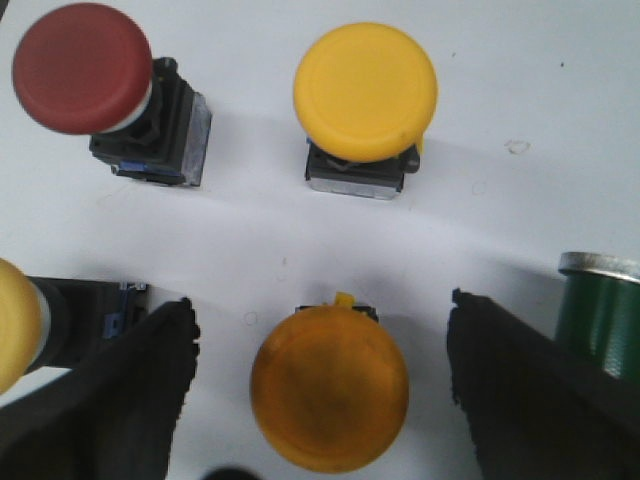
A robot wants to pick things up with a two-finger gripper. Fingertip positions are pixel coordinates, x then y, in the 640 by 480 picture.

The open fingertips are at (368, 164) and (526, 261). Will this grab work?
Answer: No

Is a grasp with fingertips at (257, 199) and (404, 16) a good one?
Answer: Yes

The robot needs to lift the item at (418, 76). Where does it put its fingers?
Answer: [[267, 118], [458, 134]]

